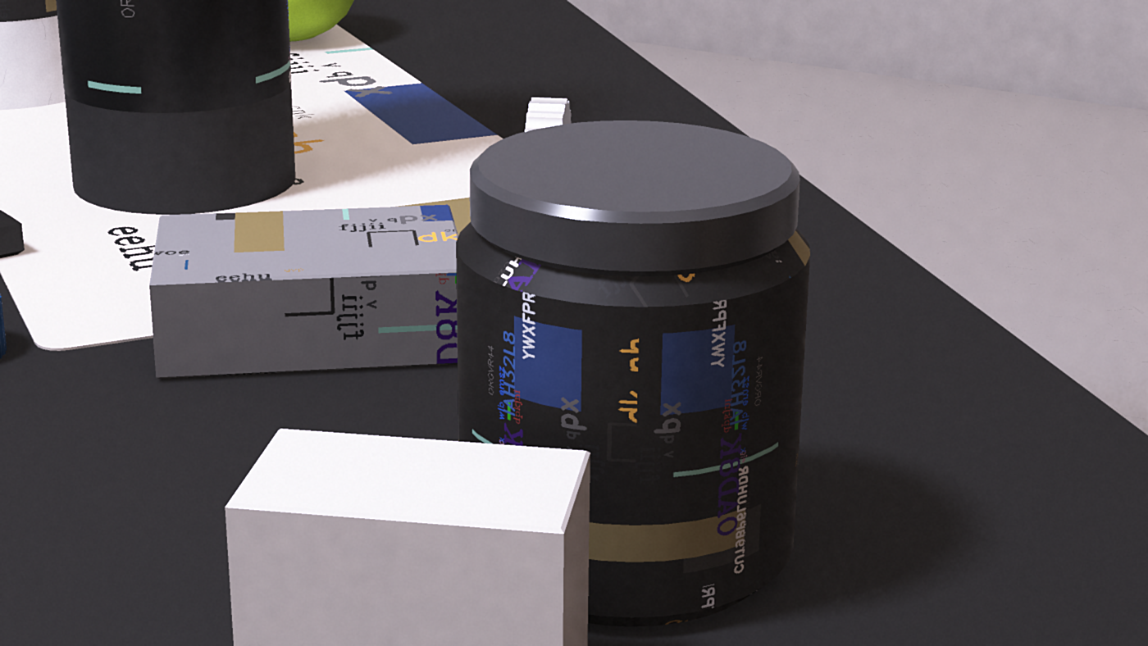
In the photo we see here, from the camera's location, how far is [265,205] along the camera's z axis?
74.9 cm

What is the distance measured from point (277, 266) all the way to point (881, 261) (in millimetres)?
228

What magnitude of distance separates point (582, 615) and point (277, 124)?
0.37 metres

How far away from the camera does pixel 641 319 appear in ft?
1.39

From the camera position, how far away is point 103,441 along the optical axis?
21.65 inches

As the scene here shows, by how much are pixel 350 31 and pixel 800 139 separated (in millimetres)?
2953

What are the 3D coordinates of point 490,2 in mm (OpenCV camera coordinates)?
(-47, -183, 1100)

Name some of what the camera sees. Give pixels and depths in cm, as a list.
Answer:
- box [304, 291]: 58.6 cm

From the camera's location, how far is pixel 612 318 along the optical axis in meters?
0.42

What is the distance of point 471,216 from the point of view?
1.477ft

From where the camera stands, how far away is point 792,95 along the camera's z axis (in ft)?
13.91

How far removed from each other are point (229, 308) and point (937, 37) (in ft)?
12.81

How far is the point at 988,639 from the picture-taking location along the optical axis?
0.45 meters

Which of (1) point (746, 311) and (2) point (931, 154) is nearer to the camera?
(1) point (746, 311)

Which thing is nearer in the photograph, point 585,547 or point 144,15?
point 585,547

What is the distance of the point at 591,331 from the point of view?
0.42 meters

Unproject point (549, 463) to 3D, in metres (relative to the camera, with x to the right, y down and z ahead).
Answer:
(-0.005, 0.030, 0.415)

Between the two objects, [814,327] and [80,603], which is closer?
[80,603]
